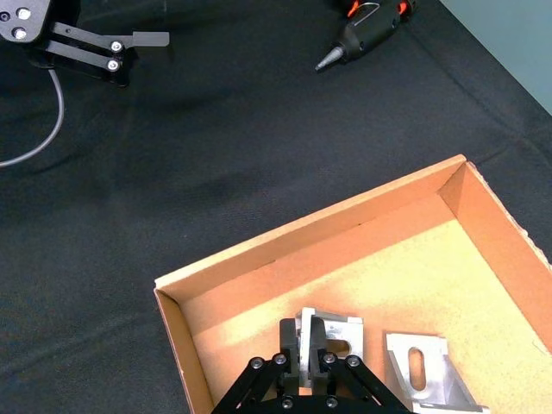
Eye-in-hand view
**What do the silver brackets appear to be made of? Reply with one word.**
Metal

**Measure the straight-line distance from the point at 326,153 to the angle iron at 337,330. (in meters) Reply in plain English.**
The angle iron at 337,330 lies at a distance from the point at 326,153 of about 0.133 m.

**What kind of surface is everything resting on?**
It looks like a surface covered with a slightly creased black cloth.

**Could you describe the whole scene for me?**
A black gripper at the bottom of the view is at a silver bracket in an open, orange-brown box, with another bracket lying to its right. Part of another black gripper with a grey cable shows at the top left. A dark tool with a pointed grey tip and orange-red parts lies near the top right.

